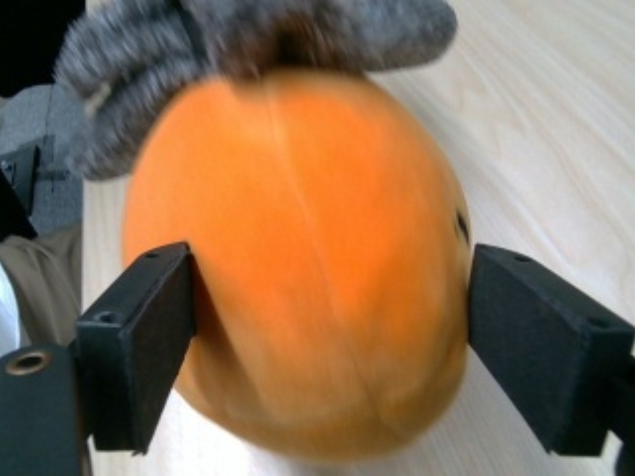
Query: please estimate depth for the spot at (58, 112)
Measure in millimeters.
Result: Roughly 1446 millimetres.
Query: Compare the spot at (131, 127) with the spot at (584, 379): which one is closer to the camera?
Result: The spot at (584, 379).
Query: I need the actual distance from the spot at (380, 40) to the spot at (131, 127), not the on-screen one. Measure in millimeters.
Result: Roughly 84 millimetres.
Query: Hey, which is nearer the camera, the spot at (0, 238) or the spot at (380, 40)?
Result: The spot at (380, 40).
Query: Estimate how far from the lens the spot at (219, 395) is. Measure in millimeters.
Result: Roughly 91 millimetres.
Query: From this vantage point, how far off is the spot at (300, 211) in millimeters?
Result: Roughly 85 millimetres.
